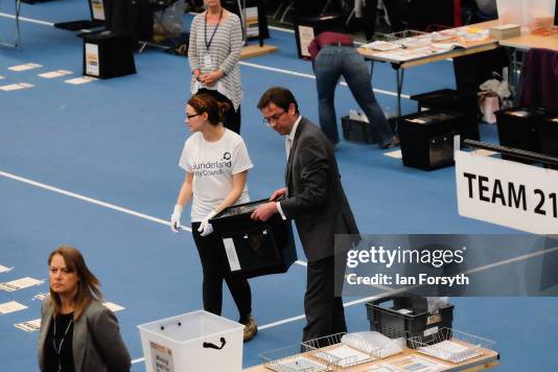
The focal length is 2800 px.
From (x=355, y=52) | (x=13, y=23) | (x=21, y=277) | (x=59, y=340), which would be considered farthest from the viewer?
(x=13, y=23)

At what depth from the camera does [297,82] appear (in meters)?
34.5

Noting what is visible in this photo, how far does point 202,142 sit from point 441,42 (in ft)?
39.8

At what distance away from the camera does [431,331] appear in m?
15.6

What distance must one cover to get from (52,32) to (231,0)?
3.69 metres

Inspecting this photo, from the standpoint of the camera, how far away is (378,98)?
3275cm

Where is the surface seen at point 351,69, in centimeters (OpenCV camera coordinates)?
(74, -118, 2841)

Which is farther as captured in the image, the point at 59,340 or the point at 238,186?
the point at 238,186

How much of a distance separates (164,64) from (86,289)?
2411cm

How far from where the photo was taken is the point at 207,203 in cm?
1825

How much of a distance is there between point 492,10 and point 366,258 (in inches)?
559

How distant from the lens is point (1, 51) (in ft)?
130

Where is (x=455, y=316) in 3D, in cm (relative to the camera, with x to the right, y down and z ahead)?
(128, 94, 2034)

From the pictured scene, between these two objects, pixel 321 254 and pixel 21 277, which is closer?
pixel 321 254

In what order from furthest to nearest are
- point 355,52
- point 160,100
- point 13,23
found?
point 13,23 > point 160,100 > point 355,52

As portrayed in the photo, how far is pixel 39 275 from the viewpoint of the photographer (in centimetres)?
2261

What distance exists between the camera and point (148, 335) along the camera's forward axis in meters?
14.1

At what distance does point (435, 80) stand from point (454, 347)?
63.0ft

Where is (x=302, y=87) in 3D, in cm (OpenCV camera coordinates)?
(28, -120, 3397)

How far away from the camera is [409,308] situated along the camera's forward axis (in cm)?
1590

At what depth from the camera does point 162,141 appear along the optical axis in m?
30.3

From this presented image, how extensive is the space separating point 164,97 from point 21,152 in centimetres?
442

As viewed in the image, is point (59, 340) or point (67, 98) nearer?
point (59, 340)
